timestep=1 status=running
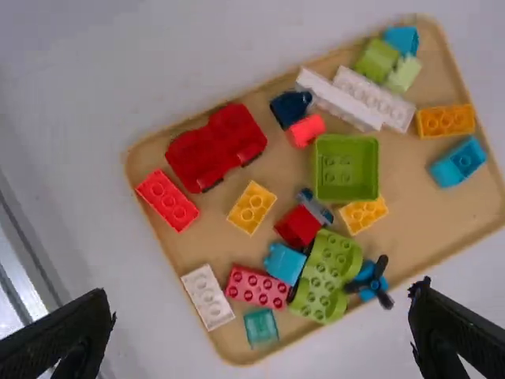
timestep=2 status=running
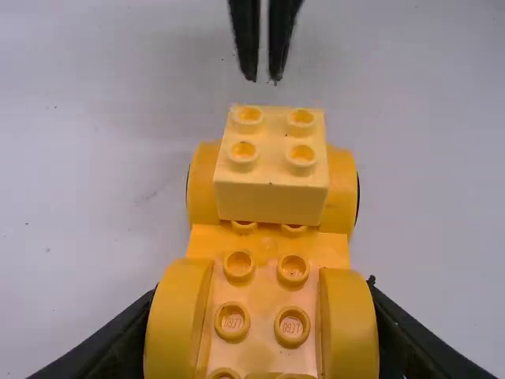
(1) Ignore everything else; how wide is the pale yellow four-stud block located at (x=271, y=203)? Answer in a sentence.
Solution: I'd estimate 32 mm.
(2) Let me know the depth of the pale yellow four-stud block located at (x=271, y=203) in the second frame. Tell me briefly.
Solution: Roughly 90 mm.
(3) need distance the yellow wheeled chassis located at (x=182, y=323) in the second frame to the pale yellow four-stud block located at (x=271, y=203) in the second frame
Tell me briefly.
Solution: Somewhere around 39 mm.
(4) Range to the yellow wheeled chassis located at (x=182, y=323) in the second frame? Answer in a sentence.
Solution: That's 73 mm.
